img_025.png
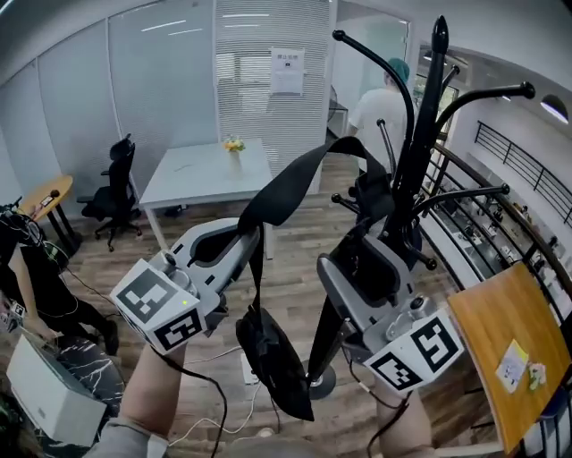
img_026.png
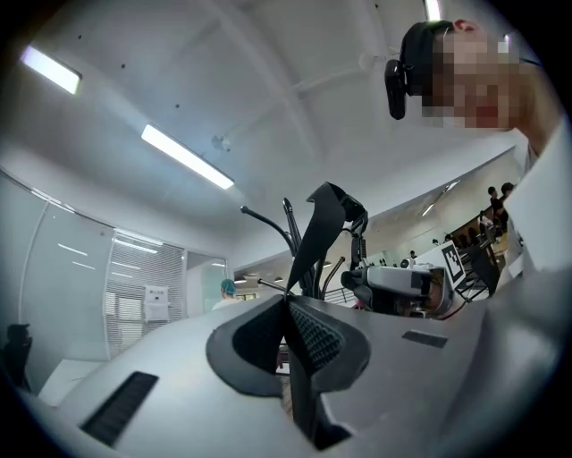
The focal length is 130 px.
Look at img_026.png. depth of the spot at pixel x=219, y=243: 2.79 m.
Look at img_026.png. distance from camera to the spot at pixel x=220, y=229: 2.95 m.
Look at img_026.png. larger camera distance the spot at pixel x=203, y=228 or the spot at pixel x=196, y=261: The spot at pixel x=203, y=228.
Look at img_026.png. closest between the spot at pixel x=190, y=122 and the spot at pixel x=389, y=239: The spot at pixel x=190, y=122.
